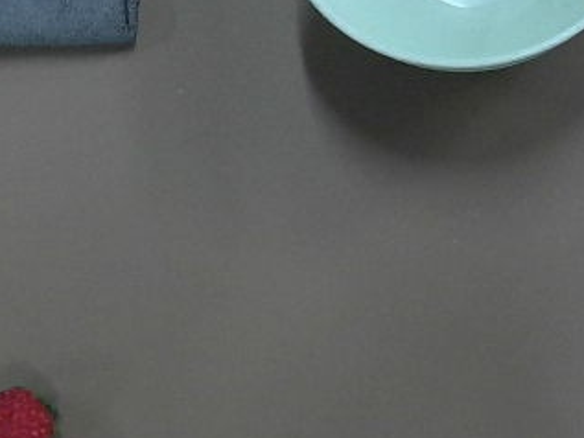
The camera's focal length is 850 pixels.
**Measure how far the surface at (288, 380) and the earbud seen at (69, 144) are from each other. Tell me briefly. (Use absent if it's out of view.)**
absent

